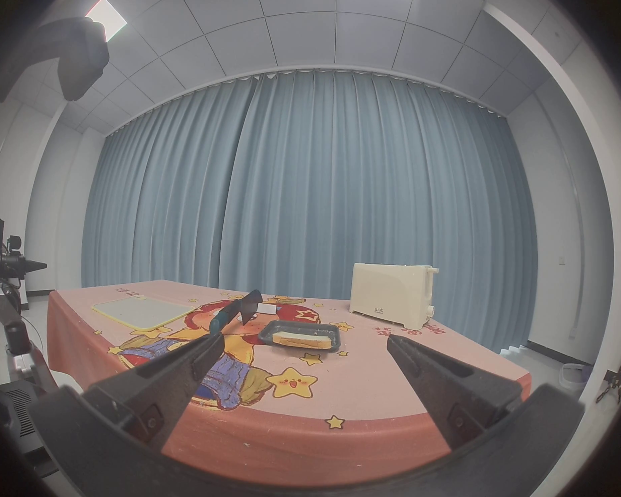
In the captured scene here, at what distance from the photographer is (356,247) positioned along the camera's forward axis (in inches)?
46.42

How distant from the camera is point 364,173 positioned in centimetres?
120.4

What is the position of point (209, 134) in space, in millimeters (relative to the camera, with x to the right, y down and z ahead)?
(-963, -1092, 1336)

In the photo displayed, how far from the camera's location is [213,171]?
50.77 inches

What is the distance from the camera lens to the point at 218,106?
136.7cm

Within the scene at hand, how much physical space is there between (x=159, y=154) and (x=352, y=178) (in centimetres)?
201.4

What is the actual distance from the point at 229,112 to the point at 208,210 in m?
1.018

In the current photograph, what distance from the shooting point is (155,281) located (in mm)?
665

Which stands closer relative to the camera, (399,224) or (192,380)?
(192,380)

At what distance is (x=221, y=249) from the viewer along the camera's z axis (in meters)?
1.199

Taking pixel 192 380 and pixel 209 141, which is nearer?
pixel 192 380

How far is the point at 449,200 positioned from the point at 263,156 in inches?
60.24

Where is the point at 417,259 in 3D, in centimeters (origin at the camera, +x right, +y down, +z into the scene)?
(78.6, 8.0, 116.0)

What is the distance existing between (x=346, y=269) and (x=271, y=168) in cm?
94.9

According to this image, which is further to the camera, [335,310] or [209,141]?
[209,141]

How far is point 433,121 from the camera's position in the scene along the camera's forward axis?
1.177 m

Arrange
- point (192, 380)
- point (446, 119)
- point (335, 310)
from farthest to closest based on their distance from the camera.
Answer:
point (446, 119) > point (335, 310) > point (192, 380)

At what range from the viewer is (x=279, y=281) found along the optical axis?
1.204 metres

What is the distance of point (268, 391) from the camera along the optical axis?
0.562 feet

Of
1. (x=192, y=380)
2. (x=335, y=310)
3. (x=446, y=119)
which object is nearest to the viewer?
(x=192, y=380)

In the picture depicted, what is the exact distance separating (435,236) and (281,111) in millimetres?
1648

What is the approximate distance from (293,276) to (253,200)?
2.082ft

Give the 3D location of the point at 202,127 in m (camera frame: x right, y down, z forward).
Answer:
(-1.056, -1.200, 1.324)
